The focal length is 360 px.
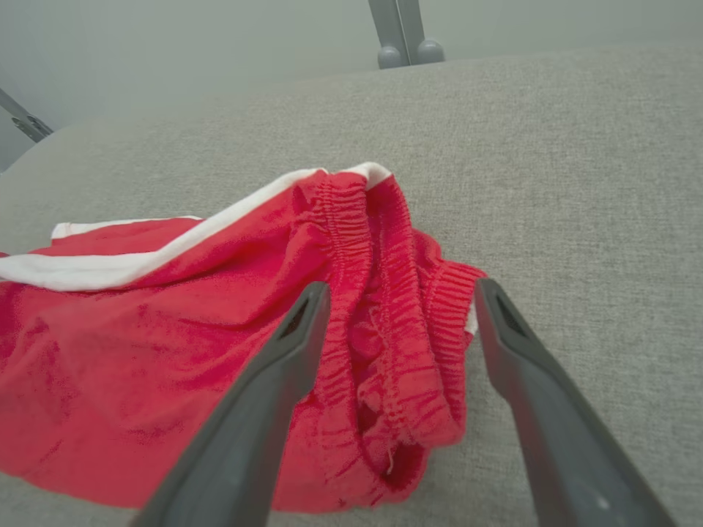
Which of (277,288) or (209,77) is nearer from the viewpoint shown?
(277,288)

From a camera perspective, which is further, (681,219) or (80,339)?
(80,339)

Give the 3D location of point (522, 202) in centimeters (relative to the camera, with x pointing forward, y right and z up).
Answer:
(17.3, 8.5, 3.1)

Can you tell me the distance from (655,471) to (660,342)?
0.045 meters

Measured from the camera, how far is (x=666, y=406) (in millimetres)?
112

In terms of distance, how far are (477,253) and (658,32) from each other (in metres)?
0.516

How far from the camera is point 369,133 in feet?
0.805

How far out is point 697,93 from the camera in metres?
0.179

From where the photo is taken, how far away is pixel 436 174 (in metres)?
0.202

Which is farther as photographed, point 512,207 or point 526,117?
point 526,117

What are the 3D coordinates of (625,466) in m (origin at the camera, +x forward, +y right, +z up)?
(0.053, 0.044, -0.033)

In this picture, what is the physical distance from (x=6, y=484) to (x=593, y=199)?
1.098ft

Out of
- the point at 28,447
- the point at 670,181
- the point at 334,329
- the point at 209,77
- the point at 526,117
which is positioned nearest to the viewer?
the point at 334,329

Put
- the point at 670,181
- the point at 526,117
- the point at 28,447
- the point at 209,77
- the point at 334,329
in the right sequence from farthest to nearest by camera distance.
1. the point at 209,77
2. the point at 526,117
3. the point at 28,447
4. the point at 670,181
5. the point at 334,329

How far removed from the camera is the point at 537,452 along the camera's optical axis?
6.4cm

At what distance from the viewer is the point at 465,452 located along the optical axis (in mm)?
127

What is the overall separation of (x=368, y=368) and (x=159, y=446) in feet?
0.325

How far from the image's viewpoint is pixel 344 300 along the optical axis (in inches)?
5.32

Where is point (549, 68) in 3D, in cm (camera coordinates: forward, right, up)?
(23.6, 13.8, 13.7)

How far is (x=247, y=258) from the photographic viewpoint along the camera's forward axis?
0.175 meters

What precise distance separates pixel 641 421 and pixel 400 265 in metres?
0.100

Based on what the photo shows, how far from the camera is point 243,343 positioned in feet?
0.510
